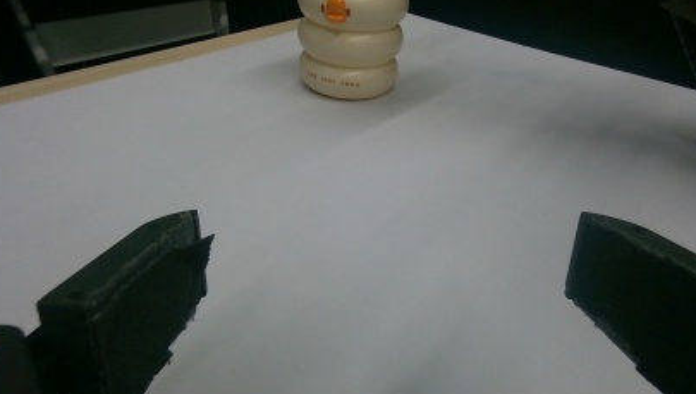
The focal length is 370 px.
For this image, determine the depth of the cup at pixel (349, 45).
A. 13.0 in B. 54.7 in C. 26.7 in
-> A
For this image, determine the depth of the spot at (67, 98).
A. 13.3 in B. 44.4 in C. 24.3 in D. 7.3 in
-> A
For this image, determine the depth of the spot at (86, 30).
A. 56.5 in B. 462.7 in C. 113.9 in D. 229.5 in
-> A
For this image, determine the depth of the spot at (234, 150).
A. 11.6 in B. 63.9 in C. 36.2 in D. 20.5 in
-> A
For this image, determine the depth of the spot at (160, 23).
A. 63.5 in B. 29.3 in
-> A
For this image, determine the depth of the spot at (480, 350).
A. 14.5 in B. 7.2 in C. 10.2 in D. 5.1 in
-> B
